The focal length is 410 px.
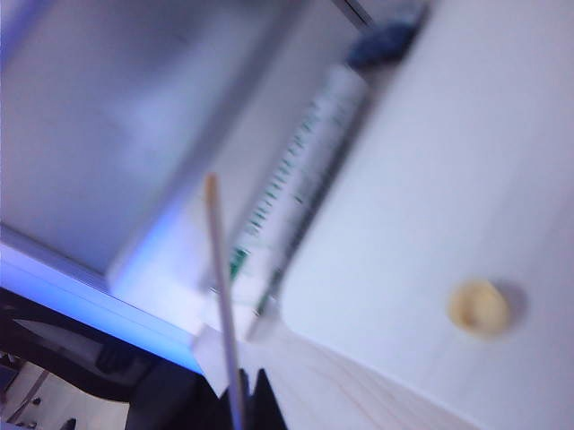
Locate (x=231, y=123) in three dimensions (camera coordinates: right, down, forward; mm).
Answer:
(-91, -136, 613)

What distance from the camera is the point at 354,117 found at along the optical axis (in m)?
0.594

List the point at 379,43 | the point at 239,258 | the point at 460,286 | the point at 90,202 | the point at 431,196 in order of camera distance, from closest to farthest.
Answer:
the point at 460,286, the point at 431,196, the point at 239,258, the point at 90,202, the point at 379,43

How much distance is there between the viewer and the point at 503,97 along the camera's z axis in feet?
1.064

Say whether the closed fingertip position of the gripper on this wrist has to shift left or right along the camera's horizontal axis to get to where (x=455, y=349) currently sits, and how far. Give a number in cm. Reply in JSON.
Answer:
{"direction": "right", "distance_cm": 10.9}

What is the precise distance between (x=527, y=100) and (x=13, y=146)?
22.20 inches

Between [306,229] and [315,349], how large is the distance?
0.582ft

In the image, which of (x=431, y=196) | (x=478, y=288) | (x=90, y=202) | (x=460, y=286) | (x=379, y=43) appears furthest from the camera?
(x=379, y=43)

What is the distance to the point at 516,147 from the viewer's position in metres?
0.291

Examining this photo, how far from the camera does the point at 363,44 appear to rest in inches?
25.91

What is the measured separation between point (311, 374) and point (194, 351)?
0.259 metres

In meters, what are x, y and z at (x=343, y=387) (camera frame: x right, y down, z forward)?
(0.047, 0.159, 0.374)

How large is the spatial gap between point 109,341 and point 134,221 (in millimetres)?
922

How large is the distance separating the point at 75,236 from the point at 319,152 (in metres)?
0.352

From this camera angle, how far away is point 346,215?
1.324ft

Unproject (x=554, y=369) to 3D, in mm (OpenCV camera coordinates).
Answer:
(133, 79, 206)

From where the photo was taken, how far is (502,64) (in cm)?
34.4

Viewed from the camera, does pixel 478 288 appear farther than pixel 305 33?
No

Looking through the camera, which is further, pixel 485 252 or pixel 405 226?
pixel 405 226

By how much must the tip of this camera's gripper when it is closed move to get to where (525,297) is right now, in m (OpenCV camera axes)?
(0.142, 0.011, 0.139)

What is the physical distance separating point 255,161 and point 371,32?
0.280 meters

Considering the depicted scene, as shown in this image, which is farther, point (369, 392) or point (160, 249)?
point (160, 249)

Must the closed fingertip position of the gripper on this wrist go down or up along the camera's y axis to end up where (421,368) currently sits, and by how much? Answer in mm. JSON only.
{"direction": "down", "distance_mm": 62}

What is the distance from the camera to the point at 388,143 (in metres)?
0.413

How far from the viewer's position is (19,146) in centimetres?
51.5

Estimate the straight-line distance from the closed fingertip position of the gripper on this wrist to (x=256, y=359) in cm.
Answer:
41.9

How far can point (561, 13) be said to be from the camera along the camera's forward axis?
320mm
